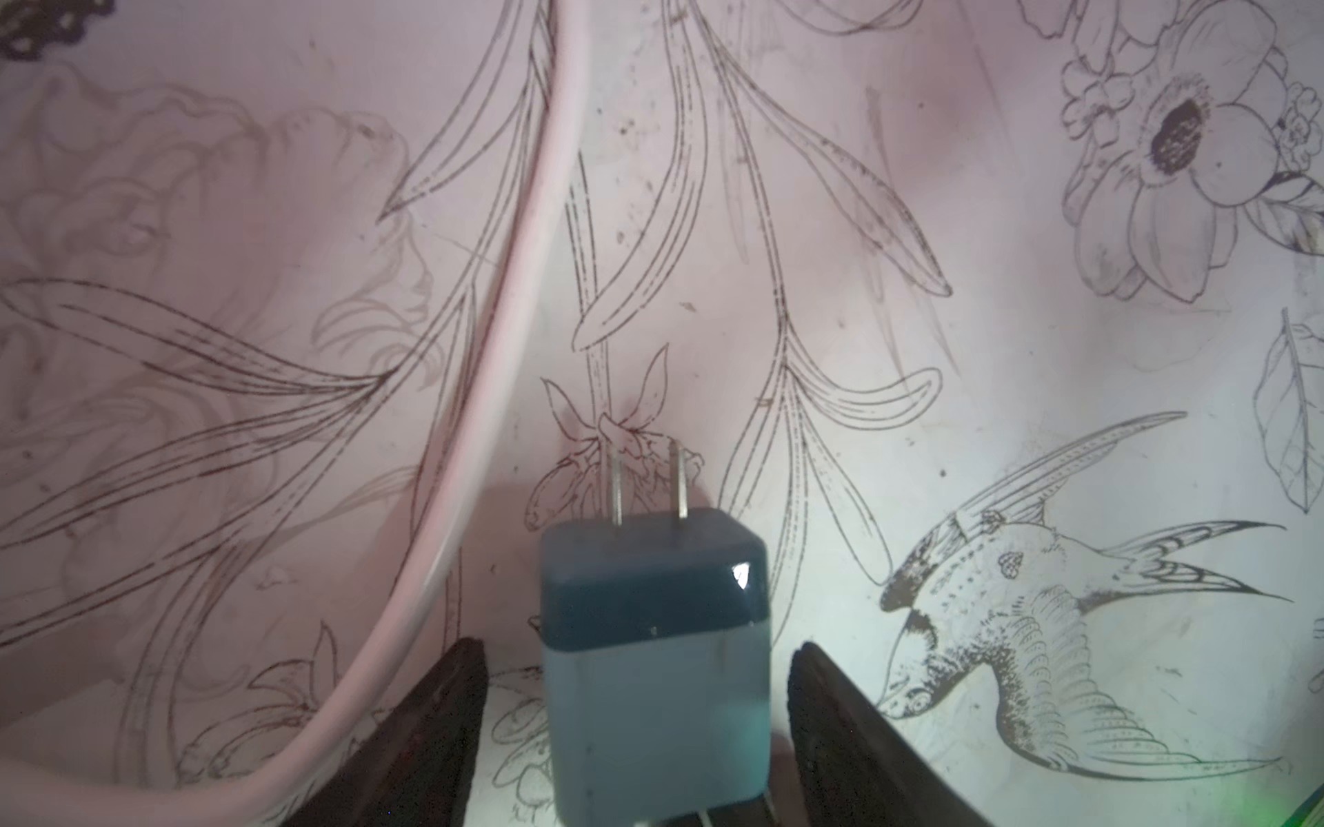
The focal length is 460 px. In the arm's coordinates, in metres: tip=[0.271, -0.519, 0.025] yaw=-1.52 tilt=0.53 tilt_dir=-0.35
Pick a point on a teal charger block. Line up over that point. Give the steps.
Teal charger block: pixel (655, 587)
Spot straight below the gripper: (640, 667)
Offset right in the image ≈ -0.002 m
Offset up in the image ≈ 0.021 m
Image right, in the arm's axes = (cos(yaw), sin(yaw)) = (cos(-1.52), sin(-1.52)) = (0.051, -0.999)
Image up, in the arm's axes = (-sin(yaw), cos(yaw)) = (0.999, 0.051)
Move = offset right · image right + offset up · image up = -0.002 · (0.051, -0.999) + 0.021 · (0.999, 0.051) = (0.021, 0.003) m
Target = tip + move = (0.271, -0.519) + (0.021, 0.003) = (0.292, -0.516) m
Distance to move = √(0.021² + 0.003²) = 0.021 m
Lined up already (within 0.02 m)? 0.021 ≥ 0.02, so no
